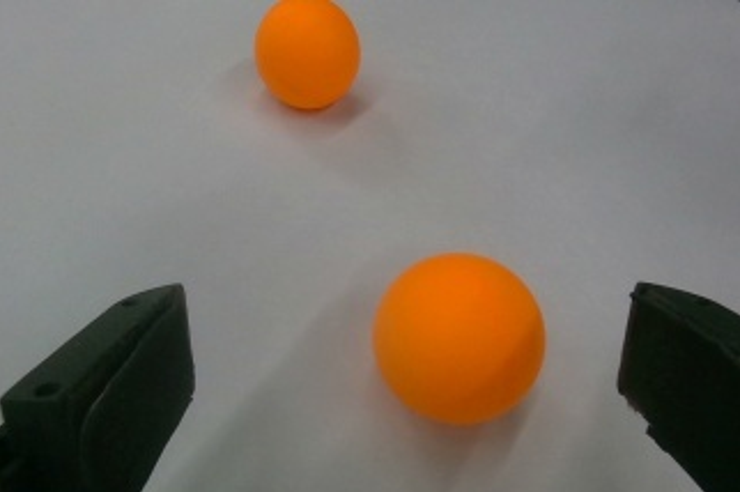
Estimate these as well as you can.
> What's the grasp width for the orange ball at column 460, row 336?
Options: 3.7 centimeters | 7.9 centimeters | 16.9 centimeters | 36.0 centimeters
3.7 centimeters
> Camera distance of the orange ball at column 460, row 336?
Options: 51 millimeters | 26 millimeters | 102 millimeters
102 millimeters
